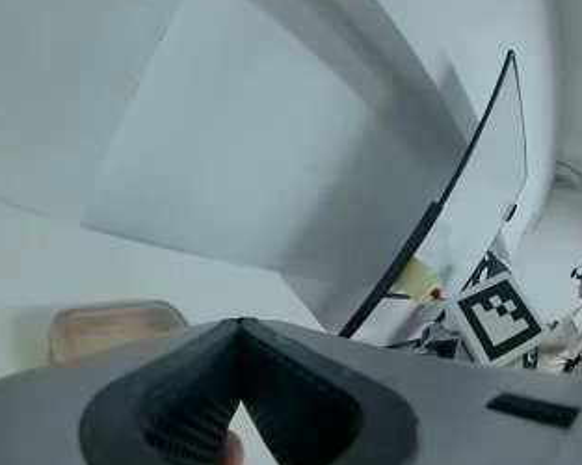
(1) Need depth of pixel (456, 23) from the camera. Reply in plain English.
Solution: The z-distance from the camera to pixel (456, 23) is 28 inches.
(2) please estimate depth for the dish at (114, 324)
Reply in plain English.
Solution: The estimated depth of the dish at (114, 324) from the camera is 10 inches.
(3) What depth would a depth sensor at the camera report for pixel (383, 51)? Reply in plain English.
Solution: As far as I can tell, pixel (383, 51) is 29 inches from the camera.
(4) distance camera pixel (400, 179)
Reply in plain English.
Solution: The depth at pixel (400, 179) is 46 inches.
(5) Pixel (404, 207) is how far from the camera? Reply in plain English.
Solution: Relative to the camera, pixel (404, 207) sits at a depth of 51 inches.
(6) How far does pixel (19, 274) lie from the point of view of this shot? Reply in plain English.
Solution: In this image, the depth of pixel (19, 274) is roughly 9 inches.
